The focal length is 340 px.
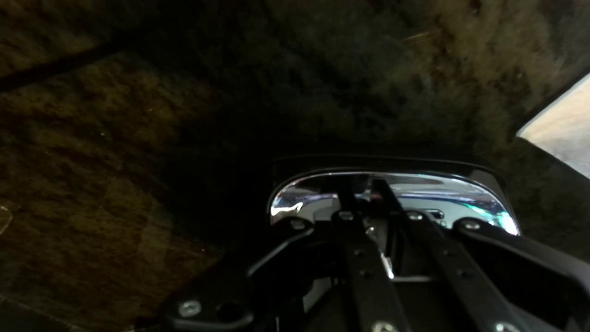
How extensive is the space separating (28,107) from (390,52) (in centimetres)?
20.0

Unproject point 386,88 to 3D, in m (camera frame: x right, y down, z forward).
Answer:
(0.049, -0.043, 0.187)

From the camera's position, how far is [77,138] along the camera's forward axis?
0.686 feet

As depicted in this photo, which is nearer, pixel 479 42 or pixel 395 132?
pixel 479 42

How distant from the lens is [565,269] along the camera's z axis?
0.319 ft

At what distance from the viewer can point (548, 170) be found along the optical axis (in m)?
0.241

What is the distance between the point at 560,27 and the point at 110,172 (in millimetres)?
273

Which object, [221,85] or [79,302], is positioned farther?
[79,302]

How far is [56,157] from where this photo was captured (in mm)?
220

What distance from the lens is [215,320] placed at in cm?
8.3

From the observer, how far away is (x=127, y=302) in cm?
39.9

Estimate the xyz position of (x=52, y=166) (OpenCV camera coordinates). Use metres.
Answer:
(-0.164, -0.001, 0.226)

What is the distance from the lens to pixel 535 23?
162 millimetres

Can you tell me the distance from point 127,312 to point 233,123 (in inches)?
13.61

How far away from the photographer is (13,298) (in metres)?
0.376

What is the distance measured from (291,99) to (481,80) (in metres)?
0.104

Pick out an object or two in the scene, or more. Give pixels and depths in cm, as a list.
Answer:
- chrome toaster (452,192): 18.7 cm

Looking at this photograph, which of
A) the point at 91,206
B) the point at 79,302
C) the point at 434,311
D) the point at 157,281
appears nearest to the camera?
the point at 434,311
